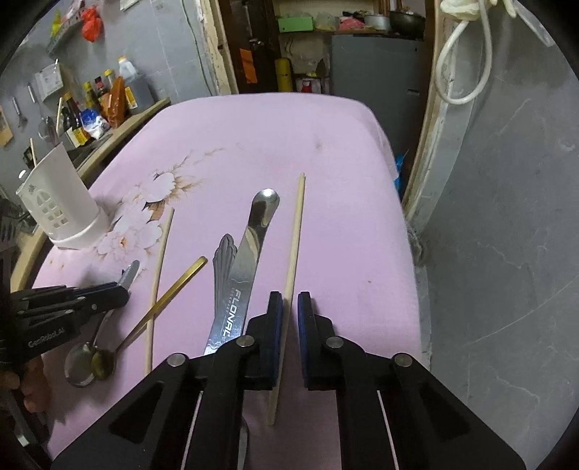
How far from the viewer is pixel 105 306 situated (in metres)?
0.14

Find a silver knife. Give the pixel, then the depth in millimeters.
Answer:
(250, 246), 160 millimeters

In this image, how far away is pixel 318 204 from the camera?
176mm

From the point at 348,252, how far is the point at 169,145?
1.061 ft

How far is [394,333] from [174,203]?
9.08 inches

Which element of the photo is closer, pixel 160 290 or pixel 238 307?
pixel 238 307

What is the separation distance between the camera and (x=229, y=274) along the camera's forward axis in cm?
15.0

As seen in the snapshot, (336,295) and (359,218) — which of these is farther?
(359,218)

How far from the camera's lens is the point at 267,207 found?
18.2 cm

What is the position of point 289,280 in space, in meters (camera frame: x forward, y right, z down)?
(0.139, 0.002, 0.025)

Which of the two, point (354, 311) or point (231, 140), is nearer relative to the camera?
point (354, 311)

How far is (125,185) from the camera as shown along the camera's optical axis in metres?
0.26

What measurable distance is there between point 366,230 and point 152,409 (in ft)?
0.53

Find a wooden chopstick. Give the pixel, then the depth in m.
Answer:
[295,231], 0.161 m

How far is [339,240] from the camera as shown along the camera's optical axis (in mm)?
150

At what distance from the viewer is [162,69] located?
1.697ft

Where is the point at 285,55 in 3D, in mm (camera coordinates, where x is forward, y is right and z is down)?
(1342, -15, -1512)

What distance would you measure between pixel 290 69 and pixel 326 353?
1804mm

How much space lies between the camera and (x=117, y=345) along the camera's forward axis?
5.07 inches

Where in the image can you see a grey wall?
(507, 216)
